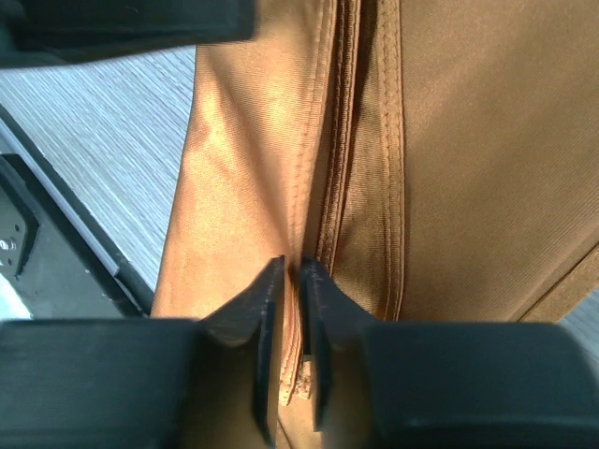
Of point 208,405 and point 248,333, the one nearer the lens is point 208,405.
From the viewpoint of this photo, point 184,209 is 18.0 cm away.
Relative to the camera, point 76,209 sits at a depth of 27.2 cm.
Point 241,213 is farther from the camera than point 560,79 by 5.8 cm.
Looking through the camera, point 304,362 is about 15.3 cm away.
